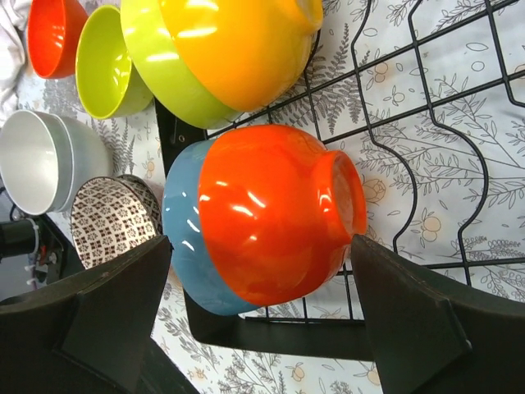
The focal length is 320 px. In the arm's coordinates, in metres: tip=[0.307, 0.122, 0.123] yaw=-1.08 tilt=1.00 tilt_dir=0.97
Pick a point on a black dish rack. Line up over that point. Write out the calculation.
Black dish rack: at (347, 338)
Going straight down, the gripper lands at: (259, 242)
Offset right in the picture ≈ 0.017 m
Offset up in the picture ≈ -0.065 m
Picture right, in the arm's axes = (cos(yaw), sin(yaw)) = (cos(-1.08), sin(-1.08)) = (0.471, -0.882)
Picture up, in the arm's axes = (-sin(yaw), cos(yaw)) = (0.882, 0.471)
Move = offset right · picture right + offset up · picture up = 0.017 · (0.471, -0.882) + (-0.065) · (0.882, 0.471) = (-0.049, -0.046) m
Goal = tip + move = (0.307, 0.122) + (-0.049, -0.046) = (0.258, 0.076) m
Distance to move = √((-0.049)² + (-0.046)²) = 0.067 m
Already lined up (within 0.02 m)? 0.067 ≥ 0.02, so no
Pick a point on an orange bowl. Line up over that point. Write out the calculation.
Orange bowl: at (283, 207)
Going straight down, the gripper lands at: (259, 242)
Offset right in the picture ≈ 0.008 m
Offset up in the picture ≈ 0.016 m
Picture right, in the arm's axes = (cos(yaw), sin(yaw)) = (cos(-1.08), sin(-1.08)) = (0.471, -0.882)
Picture up, in the arm's axes = (-sin(yaw), cos(yaw)) = (0.882, 0.471)
Move = offset right · picture right + offset up · picture up = 0.008 · (0.471, -0.882) + 0.016 · (0.882, 0.471) = (0.018, 0.000) m
Goal = tip + move = (0.307, 0.122) + (0.018, 0.000) = (0.325, 0.122) m
Distance to move = √(0.018² + 0.000²) = 0.018 m
Already lined up (within 0.02 m)? 0.018 < 0.02, so yes
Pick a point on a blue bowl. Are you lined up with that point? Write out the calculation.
Blue bowl: at (194, 267)
Going straight down, the gripper lands at: (259, 242)
Offset right in the picture ≈ -0.038 m
Offset up in the picture ≈ -0.016 m
Picture right, in the arm's axes = (cos(yaw), sin(yaw)) = (cos(-1.08), sin(-1.08)) = (0.471, -0.882)
Picture up, in the arm's axes = (-sin(yaw), cos(yaw)) = (0.882, 0.471)
Move = offset right · picture right + offset up · picture up = -0.038 · (0.471, -0.882) + (-0.016) · (0.882, 0.471) = (-0.032, 0.026) m
Goal = tip + move = (0.307, 0.122) + (-0.032, 0.026) = (0.275, 0.148) m
Distance to move = √((-0.032)² + 0.026²) = 0.041 m
Lined up (within 0.02 m)? 0.041 ≥ 0.02, so no
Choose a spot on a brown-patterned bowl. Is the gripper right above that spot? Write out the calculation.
Brown-patterned bowl: at (113, 219)
Going straight down, the gripper lands at: (259, 242)
Offset right in the picture ≈ -0.241 m
Offset up in the picture ≈ -0.007 m (as if seen from straight overhead; perspective puts the point's pixel above the landing spot)
Picture right, in the arm's axes = (cos(yaw), sin(yaw)) = (cos(-1.08), sin(-1.08)) = (0.471, -0.882)
Picture up, in the arm's axes = (-sin(yaw), cos(yaw)) = (0.882, 0.471)
Move = offset right · picture right + offset up · picture up = -0.241 · (0.471, -0.882) + (-0.007) · (0.882, 0.471) = (-0.120, 0.209) m
Goal = tip + move = (0.307, 0.122) + (-0.120, 0.209) = (0.187, 0.331) m
Distance to move = √((-0.120)² + 0.209²) = 0.241 m
Lined up (within 0.02 m)? 0.241 ≥ 0.02, so no
